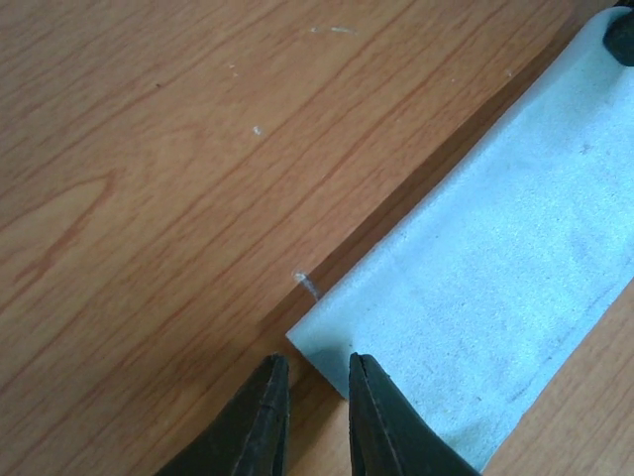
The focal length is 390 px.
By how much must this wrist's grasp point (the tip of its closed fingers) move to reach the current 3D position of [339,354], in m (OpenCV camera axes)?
(0.005, -0.006, 0.003)

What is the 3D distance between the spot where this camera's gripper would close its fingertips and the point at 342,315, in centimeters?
1.7

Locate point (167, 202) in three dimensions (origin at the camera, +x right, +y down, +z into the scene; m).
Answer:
(-0.036, -0.009, 0.094)

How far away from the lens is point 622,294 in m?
0.119

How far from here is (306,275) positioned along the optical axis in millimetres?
100

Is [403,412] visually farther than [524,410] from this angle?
No

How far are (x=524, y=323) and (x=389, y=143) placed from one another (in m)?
0.065

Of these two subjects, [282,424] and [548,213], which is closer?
[282,424]

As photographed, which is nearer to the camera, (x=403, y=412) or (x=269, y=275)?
(x=403, y=412)

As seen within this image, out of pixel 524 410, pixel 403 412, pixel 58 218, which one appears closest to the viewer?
pixel 403 412

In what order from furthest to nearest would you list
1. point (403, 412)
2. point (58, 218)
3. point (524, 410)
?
point (524, 410) > point (58, 218) > point (403, 412)

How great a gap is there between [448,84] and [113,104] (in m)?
0.089

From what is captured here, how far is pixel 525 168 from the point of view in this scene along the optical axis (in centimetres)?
11.2

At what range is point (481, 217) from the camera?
109mm

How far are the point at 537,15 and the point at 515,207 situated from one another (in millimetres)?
60

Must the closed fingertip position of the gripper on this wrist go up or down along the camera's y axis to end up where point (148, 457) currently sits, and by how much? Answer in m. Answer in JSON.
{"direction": "down", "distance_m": 0.017}

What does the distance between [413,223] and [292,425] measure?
6.1 centimetres

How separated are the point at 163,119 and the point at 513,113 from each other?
97 millimetres

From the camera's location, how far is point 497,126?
11.1 cm

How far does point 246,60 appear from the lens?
9.9cm

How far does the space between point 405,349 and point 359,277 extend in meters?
0.025

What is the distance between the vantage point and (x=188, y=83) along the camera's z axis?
96 mm

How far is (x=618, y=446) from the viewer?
4.57 inches

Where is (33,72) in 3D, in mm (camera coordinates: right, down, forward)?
(-66, -39, 90)

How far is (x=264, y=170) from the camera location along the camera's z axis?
0.326 feet

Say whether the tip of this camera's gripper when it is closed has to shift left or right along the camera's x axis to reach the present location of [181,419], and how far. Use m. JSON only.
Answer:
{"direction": "left", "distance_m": 0.033}

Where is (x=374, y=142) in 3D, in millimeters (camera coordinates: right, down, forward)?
(17, -26, 105)
